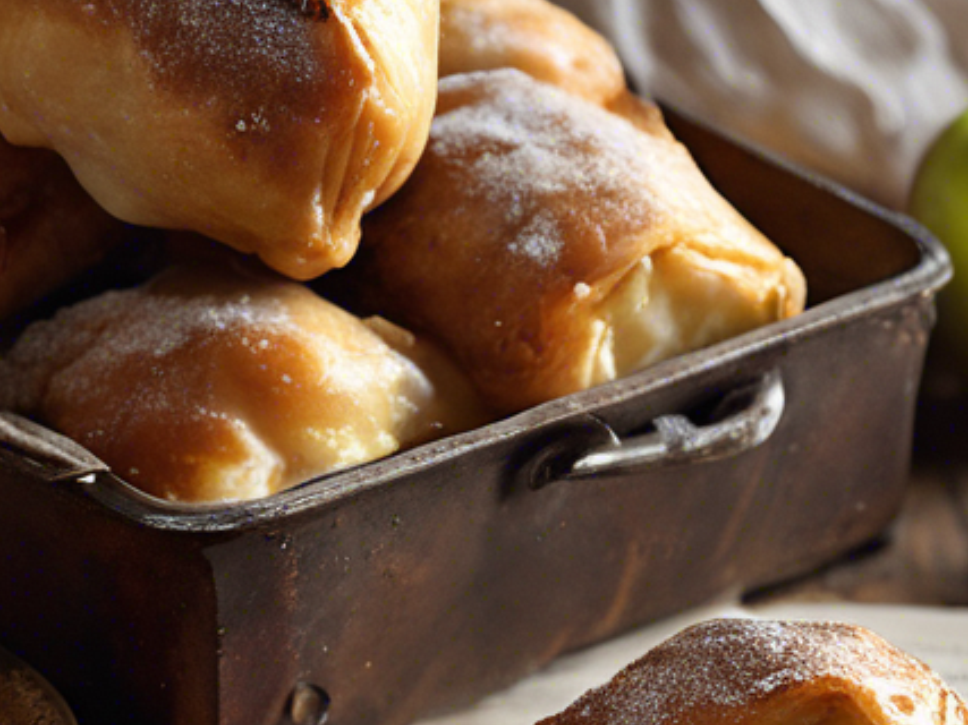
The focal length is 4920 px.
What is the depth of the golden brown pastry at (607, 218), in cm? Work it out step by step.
Endpoints: (353, 263), (794, 263)
True span ≈ 7.9 cm
Span in the image = 794 − 353 = 441 px
Distance from the camera = focal length × true span ÷ span in the image = 4920 × 7.9 ÷ 441 = 88.1 cm
